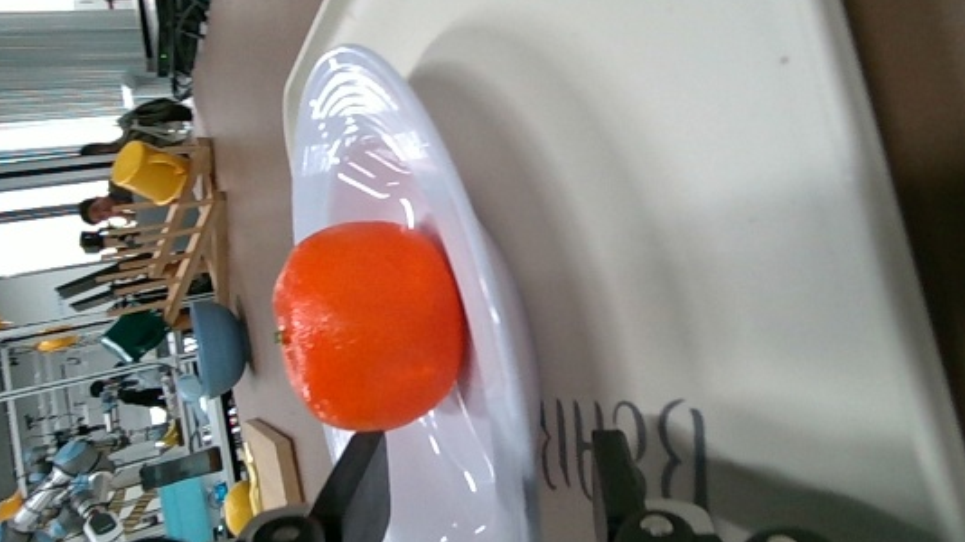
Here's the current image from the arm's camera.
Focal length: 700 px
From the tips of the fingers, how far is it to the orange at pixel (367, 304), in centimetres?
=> 8.1
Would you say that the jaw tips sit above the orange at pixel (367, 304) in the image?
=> no
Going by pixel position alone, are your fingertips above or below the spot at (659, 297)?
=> below
